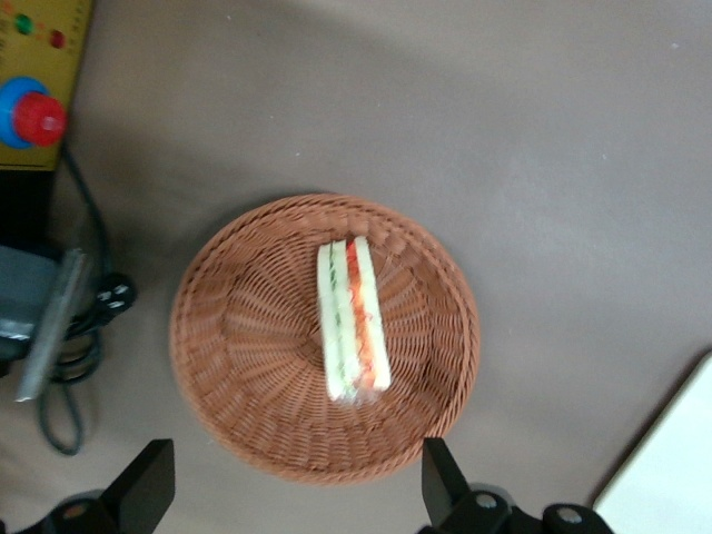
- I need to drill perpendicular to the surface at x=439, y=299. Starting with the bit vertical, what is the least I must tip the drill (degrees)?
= 61
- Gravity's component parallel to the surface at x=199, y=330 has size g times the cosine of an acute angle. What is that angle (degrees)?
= 34
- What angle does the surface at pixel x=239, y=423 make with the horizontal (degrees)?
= 55
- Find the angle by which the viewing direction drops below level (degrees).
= 78
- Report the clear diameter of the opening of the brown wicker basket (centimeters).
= 27.4
